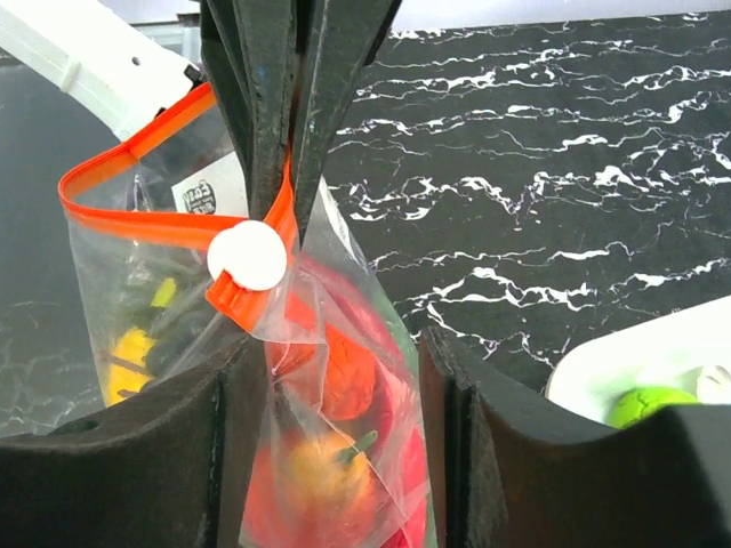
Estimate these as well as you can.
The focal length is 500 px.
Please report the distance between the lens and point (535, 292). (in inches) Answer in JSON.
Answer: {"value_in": 18.0}
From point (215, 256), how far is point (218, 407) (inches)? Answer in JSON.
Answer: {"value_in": 1.3}
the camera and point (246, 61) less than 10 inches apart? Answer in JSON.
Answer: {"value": true}
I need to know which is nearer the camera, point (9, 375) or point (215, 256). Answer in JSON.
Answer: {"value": "point (215, 256)"}
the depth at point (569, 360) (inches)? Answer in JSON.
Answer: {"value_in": 10.8}
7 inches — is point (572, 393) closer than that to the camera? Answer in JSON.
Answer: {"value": false}
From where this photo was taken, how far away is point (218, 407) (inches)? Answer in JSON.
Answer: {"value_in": 3.7}
